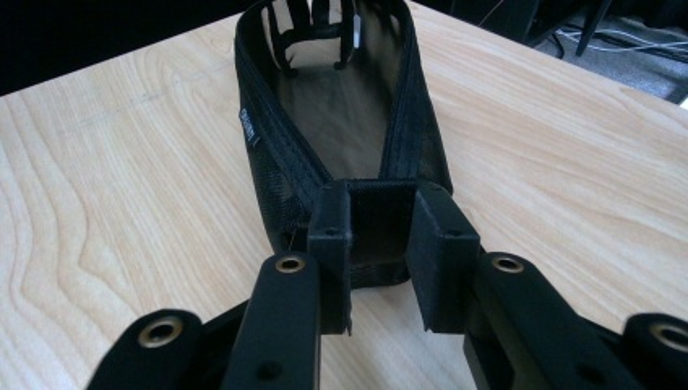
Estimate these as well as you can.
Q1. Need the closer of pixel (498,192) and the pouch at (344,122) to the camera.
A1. Should be pixel (498,192).

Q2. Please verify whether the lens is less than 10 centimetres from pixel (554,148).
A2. No.

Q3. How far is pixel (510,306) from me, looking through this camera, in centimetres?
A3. It's about 6.0 centimetres away.

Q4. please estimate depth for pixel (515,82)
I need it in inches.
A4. I'd say 10.7 inches.

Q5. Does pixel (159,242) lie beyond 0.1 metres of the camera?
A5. Yes.

